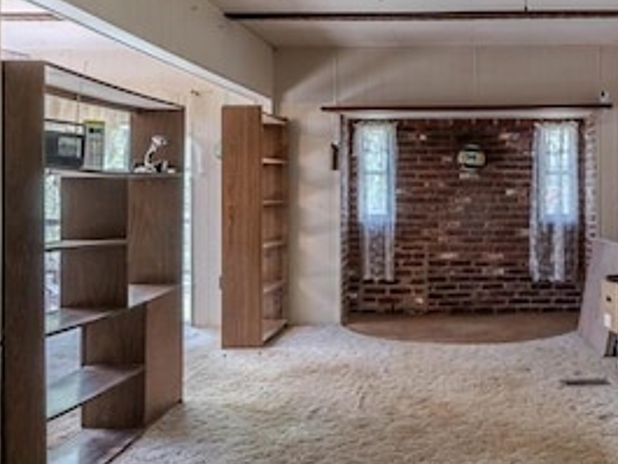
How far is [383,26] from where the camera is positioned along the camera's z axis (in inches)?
189

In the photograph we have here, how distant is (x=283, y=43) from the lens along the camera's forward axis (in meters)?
5.52

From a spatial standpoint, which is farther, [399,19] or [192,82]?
[192,82]

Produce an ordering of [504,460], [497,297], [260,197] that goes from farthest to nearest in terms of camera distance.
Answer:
[497,297]
[260,197]
[504,460]

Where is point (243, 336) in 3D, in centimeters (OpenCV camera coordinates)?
(-43, 79, 512)

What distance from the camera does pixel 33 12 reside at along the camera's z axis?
462cm

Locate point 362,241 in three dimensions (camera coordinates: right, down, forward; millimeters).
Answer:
(570, 84, 6245)

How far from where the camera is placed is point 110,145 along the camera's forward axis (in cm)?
396

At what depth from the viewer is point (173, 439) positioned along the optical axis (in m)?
3.36

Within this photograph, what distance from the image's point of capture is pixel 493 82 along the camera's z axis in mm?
5266

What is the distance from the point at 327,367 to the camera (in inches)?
174

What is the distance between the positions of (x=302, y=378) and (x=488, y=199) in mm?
2830

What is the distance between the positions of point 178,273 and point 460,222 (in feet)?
10.1

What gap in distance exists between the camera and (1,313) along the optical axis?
272 cm

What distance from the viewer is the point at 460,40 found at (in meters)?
5.15

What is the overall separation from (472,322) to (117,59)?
12.5 ft

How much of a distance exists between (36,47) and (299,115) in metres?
2.13

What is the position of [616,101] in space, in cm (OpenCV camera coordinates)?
(268, -114, 501)

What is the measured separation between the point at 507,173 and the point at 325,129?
5.99ft

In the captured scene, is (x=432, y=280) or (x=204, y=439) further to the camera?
(x=432, y=280)

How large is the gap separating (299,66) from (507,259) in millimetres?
2680

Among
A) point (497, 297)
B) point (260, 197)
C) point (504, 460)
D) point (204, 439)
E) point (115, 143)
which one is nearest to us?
point (504, 460)

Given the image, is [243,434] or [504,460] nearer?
[504,460]
